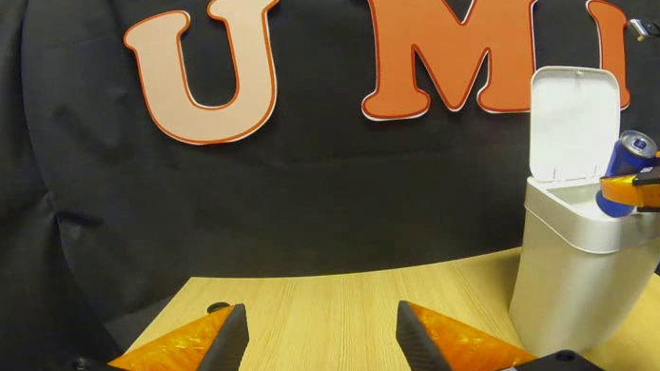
> What depth would a depth sensor at the camera report for the surface at [286, 182]?
55.4 cm.
> how far away is the surface at [87, 71] from the camera in this shot
Close to 43.2 cm.
> At what distance from the camera does the surface at [310, 277] appear?
67.3 cm from the camera.
> the depth at the surface at [179, 170]?
It's 54.3 cm away.
> Camera-to-surface at [265, 77] range?
About 46.3 cm.
> Compute the norm of the vector from the surface at [179, 170] to the surface at [316, 145].
roughly 27.6 cm
> i need the depth for the surface at [300, 80]
Close to 47.0 cm.
> distance camera the surface at [316, 145]
Estimated at 52.2 cm.
